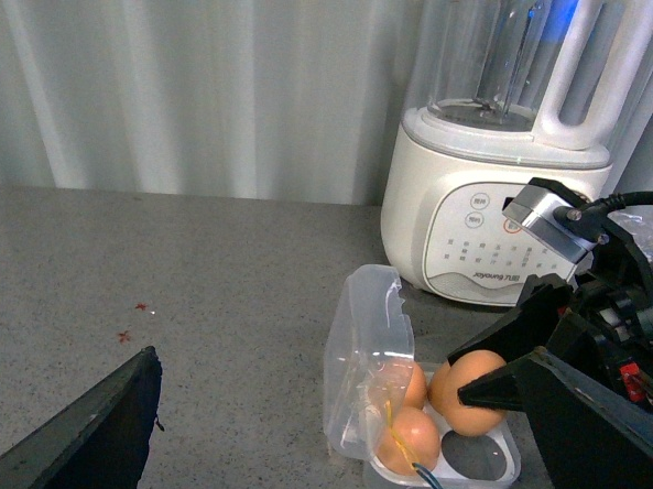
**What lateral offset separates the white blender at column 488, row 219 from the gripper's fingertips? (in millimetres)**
right: 169 mm

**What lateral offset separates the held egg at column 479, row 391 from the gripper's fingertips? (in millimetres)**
right: 103 mm

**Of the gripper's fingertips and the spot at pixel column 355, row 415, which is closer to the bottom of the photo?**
the spot at pixel column 355, row 415

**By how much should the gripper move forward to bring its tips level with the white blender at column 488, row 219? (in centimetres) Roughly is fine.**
30 cm

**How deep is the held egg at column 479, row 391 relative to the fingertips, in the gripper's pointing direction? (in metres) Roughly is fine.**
0.12 m

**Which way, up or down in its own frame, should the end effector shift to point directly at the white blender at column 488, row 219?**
down

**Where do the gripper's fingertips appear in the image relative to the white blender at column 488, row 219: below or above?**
below

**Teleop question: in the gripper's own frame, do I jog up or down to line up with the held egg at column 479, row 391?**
down

